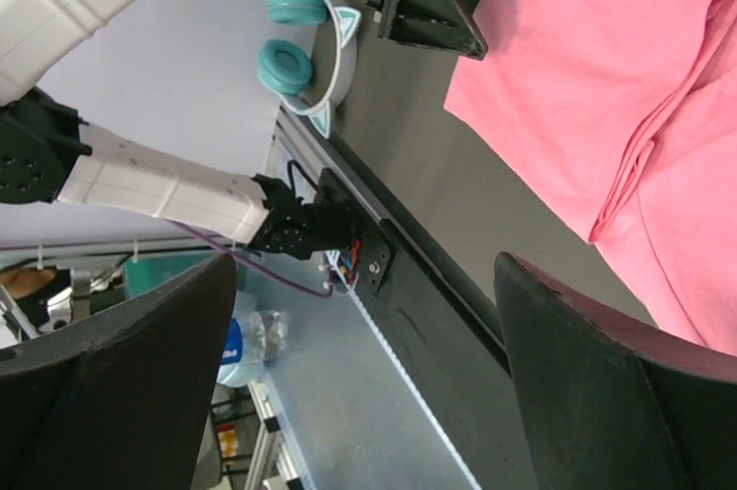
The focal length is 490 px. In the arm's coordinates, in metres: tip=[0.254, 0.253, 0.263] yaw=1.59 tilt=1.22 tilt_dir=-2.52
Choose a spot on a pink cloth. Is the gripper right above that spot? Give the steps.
Pink cloth: at (622, 90)
Spot straight below the gripper: (710, 232)
Gap right in the image ≈ -0.052 m
Gap up in the image ≈ 0.091 m
Image right, in the arm's axes = (cos(yaw), sin(yaw)) = (cos(1.59), sin(1.59)) = (-0.019, 1.000)
Image up, in the arm's axes = (-sin(yaw), cos(yaw)) = (-1.000, -0.019)
Move = gap right × image right + gap up × image up = -0.052 × (-0.019, 1.000) + 0.091 × (-1.000, -0.019) = (-0.090, -0.054) m
Goal = tip + move = (0.254, 0.253) + (-0.090, -0.054) = (0.164, 0.199) m
Length of the move = √((-0.090)² + (-0.054)²) = 0.105 m
Lined up (within 0.02 m)? 0.105 ≥ 0.02, so no
